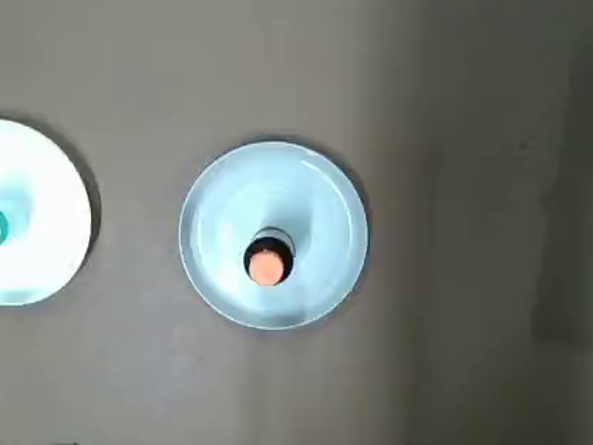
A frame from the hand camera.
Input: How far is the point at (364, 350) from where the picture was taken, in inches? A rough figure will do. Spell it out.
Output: Twenty-two inches
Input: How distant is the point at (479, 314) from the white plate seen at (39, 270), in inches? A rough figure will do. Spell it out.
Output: Eighteen inches
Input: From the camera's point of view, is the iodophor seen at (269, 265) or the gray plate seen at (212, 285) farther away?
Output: The gray plate
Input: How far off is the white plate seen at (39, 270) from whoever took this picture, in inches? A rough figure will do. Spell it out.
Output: Twenty-two inches
